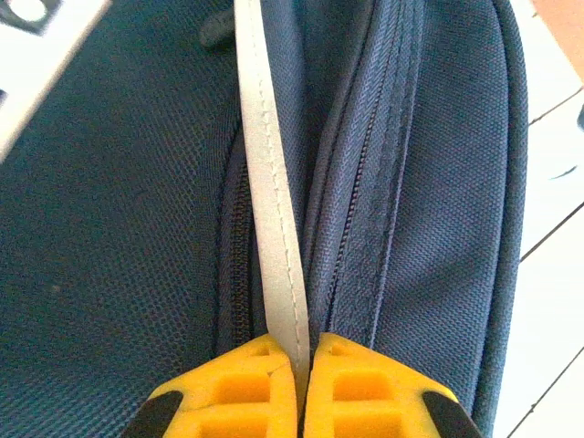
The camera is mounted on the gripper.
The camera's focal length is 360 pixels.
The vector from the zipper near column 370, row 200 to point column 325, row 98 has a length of 3.4 cm.
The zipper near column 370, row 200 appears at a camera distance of 10.5 cm.
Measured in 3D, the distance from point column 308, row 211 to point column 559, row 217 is 37.7 cm.
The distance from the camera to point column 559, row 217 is 36.2 cm.
